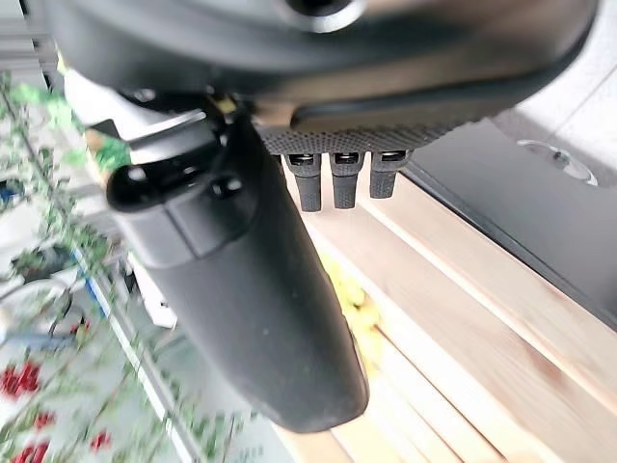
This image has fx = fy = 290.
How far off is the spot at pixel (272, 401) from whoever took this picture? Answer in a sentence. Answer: Relative to the camera, the spot at pixel (272, 401) sits at a depth of 3.2in.
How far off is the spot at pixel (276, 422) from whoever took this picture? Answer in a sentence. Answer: Relative to the camera, the spot at pixel (276, 422) sits at a depth of 3.4in.
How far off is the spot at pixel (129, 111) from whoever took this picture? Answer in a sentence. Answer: Relative to the camera, the spot at pixel (129, 111) sits at a depth of 2.0in.
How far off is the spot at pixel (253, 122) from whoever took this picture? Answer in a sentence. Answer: Relative to the camera, the spot at pixel (253, 122) sits at a depth of 2.3in.
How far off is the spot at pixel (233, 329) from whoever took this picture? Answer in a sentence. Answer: Relative to the camera, the spot at pixel (233, 329) sits at a depth of 2.6in.
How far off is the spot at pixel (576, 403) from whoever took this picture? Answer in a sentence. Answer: Relative to the camera, the spot at pixel (576, 403) sits at a depth of 8.0in.
